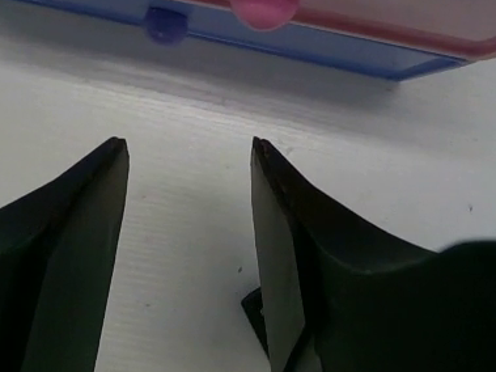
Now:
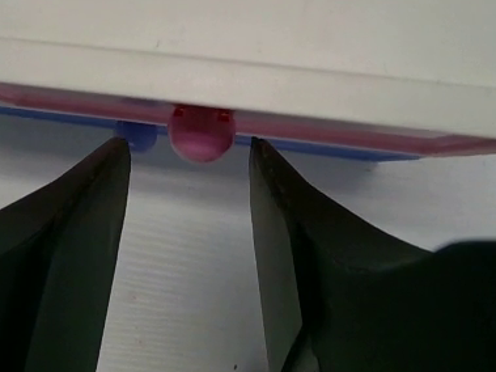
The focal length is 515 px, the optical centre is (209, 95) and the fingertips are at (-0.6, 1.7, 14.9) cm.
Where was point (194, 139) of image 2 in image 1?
[260, 0]
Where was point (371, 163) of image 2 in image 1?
[393, 82]
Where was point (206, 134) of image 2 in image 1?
out of view
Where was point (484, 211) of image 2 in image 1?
out of view
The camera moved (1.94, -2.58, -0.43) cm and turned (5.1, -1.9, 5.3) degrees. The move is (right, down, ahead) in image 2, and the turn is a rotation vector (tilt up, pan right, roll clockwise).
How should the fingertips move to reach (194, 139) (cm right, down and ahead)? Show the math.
In image 1: (260, 0)
Lens distortion: small
With the camera's turn undone = (260, 0) rotated by (-5.1, 1.9, -5.3) degrees = (270, 41)
Disparity in y = 41 - 139 = -98 px
Pixels from centre = 41 - 95 = -54 px
Depth = (focal length * move down - pixels from centre * move ahead) / disparity = (515 * (-2.58) - (-54) * (-0.43)) / (-98) = (-1328.7 - 23.22) / (-98) = -1351.92 / (-98) = 13.8 cm
Right of the camera = (x - centre x) * depth / focal length = (194 - 209) * 13.8 / 515 = -0.4 cm
Down from the camera = (y - centre y) * depth / focal length = (139 - 95) * 13.8 / 515 = 1.2 cm
From the fingertips = (right, down, depth) - fingertips = (-0.4, 1.2, 13.8) - (-0.6, 1.7, 14.9) = (0.2, -0.5, -1.1) cm
Between the fingers? maybe
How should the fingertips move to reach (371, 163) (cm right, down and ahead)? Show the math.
In image 1: (393, 82)
Lens distortion: small
With the camera's turn undone = (393, 82) rotated by (-5.1, 1.9, -5.3) degrees = (413, 110)
Disparity in y = 110 - 163 = -53 px
Pixels from centre = 110 - 95 = 15 px
Depth = (focal length * move down - pixels from centre * move ahead) / disparity = (515 * (-2.58) - 15 * (-0.43)) / (-53) = (-1328.7 - (-6.45)) / (-53) = -1322.25 / (-53) = 24.9 cm
Right of the camera = (x - centre x) * depth / focal length = (371 - 209) * 24.9 / 515 = 7.8 cm
Down from the camera = (y - centre y) * depth / focal length = (163 - 95) * 24.9 / 515 = 3.3 cm
From the fingertips = (right, down, depth) - fingertips = (7.8, 3.3, 24.9) - (-0.6, 1.7, 14.9) = (8.4, 1.6, 10.0) cm
Between the fingers? no
